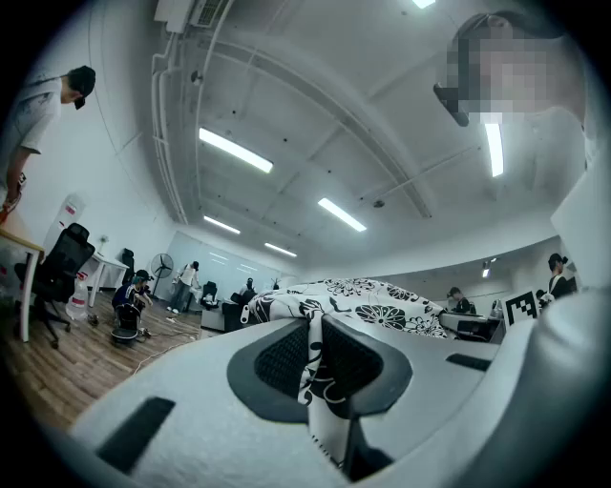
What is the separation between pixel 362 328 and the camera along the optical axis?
8.1 centimetres

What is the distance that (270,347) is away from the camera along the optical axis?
0.066 meters

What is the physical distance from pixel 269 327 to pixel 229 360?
3.8 centimetres

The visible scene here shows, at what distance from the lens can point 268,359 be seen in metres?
0.062

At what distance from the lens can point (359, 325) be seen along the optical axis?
0.085 metres

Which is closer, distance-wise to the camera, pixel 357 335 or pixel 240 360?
pixel 240 360

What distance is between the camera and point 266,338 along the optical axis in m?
0.072

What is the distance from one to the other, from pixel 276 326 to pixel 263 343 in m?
0.021

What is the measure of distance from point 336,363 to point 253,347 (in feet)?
0.190

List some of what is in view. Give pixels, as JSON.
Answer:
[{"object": "printed cloth", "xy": [316, 368]}]

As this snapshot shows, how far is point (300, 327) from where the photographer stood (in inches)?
3.62

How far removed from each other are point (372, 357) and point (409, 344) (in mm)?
21

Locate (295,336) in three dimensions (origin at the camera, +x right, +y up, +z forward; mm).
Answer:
(-9, -61, 85)

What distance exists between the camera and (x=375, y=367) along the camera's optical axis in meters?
0.053

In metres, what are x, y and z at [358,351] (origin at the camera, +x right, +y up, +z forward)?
(0.027, -0.058, 0.066)

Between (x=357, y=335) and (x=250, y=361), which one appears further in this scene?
(x=357, y=335)

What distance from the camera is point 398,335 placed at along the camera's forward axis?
6.8 centimetres
